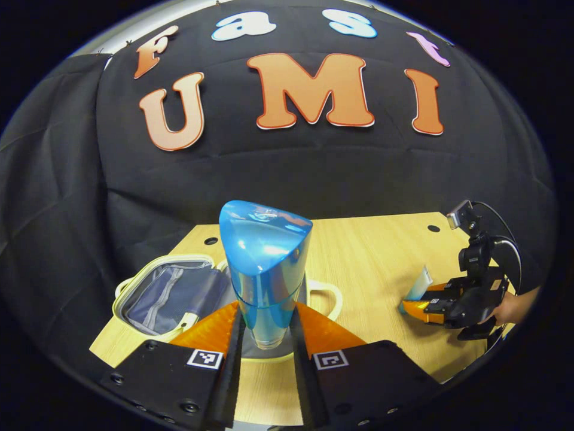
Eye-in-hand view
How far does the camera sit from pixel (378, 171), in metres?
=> Somewhere near 0.614 m.
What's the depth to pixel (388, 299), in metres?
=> It's 0.367 m away.
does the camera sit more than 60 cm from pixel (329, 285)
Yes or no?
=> No.
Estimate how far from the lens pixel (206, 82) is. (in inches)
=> It's roughly 17.8 in from the lens.
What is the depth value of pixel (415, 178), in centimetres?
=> That's 60.8 cm.
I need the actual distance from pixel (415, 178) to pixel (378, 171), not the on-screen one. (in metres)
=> roughly 0.172 m
